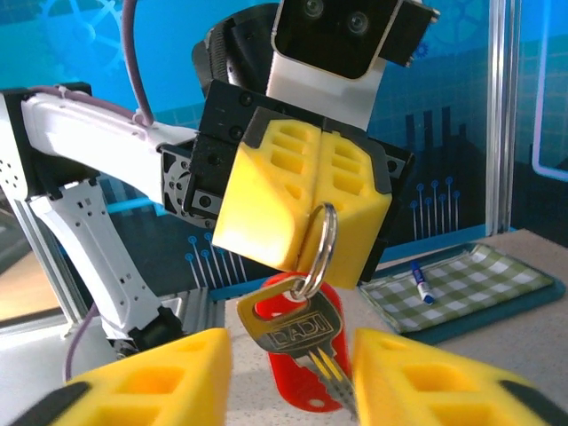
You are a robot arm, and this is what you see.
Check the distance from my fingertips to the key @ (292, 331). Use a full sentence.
From the fingertips, the distance to the key @ (292, 331) comes to 0.7 cm.
